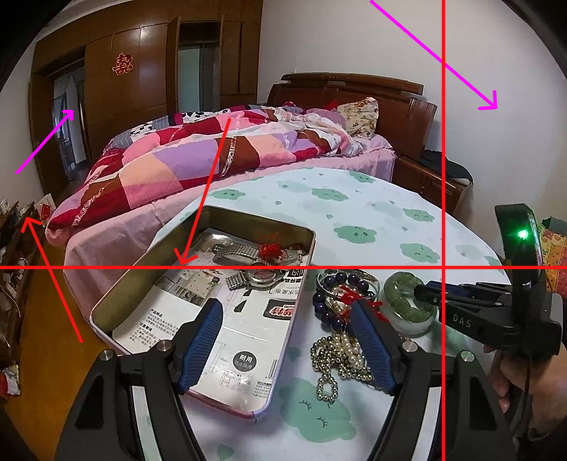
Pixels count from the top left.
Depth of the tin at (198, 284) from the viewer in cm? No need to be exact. It's roughly 21 cm from the lens.
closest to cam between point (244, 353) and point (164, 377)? Point (164, 377), it seems.
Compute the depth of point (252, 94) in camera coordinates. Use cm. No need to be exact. Depth: 276 cm.
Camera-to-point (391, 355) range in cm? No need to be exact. Looks like 7 cm.
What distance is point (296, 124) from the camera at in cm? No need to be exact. It's roughly 122 cm from the lens.
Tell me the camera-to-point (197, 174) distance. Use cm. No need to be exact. Close to 71 cm.
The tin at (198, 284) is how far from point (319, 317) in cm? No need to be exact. About 13 cm apart.
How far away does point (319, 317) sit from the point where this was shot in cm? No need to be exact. The depth is 20 cm.
